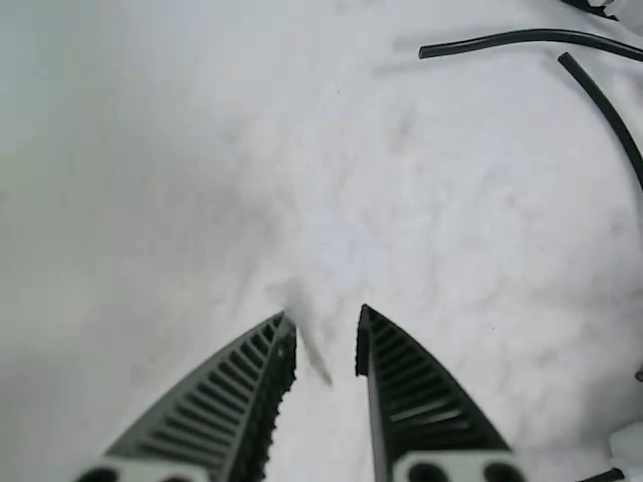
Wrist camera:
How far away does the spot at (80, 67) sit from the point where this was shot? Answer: approximately 18.2 centimeters
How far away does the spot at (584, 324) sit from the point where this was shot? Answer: approximately 20.9 centimeters
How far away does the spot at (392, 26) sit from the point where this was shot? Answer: approximately 20.4 centimeters
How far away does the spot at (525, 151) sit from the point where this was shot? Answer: approximately 20.9 centimeters
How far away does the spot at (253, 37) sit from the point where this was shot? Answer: approximately 19.4 centimeters
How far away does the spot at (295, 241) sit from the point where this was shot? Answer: approximately 19.1 centimeters
